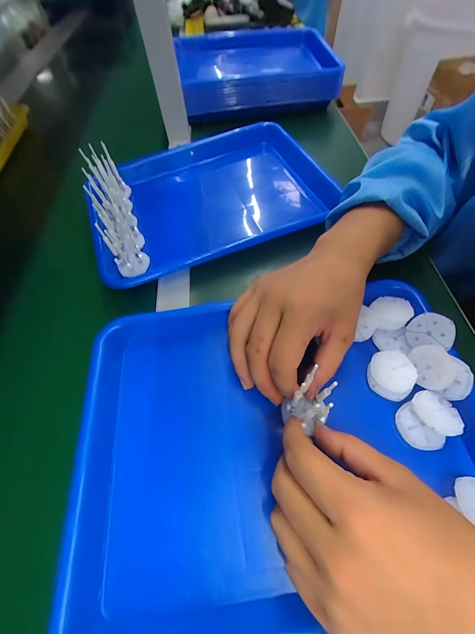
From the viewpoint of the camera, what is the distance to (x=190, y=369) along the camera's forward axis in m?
0.278

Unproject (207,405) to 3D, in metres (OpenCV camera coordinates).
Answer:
(-0.031, 0.090, 0.271)

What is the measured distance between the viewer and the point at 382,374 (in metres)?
0.240

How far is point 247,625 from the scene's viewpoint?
16.5cm

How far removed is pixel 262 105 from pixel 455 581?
64.9 cm

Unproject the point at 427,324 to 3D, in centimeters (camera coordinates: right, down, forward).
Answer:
(17.7, 0.7, 24.8)

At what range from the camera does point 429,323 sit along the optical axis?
0.246 metres

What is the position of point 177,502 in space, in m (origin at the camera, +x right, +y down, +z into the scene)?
(-0.052, 0.160, 0.229)

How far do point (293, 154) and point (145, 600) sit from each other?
1.812ft

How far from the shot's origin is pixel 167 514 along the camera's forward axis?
0.731ft

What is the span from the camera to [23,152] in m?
0.567

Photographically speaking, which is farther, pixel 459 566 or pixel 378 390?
pixel 378 390

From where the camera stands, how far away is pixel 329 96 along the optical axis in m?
0.501

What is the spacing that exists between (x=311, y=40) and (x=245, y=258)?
583 millimetres

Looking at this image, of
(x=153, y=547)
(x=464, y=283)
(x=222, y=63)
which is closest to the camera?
(x=153, y=547)

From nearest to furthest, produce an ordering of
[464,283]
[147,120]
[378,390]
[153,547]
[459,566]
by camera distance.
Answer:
1. [459,566]
2. [153,547]
3. [378,390]
4. [464,283]
5. [147,120]

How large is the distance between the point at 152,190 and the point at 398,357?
417mm

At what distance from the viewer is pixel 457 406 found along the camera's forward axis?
223mm

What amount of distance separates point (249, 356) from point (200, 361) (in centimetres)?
7.7

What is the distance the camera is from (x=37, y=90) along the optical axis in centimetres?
189.4

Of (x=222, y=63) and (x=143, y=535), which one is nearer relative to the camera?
(x=143, y=535)

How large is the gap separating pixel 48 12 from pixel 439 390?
186.3cm
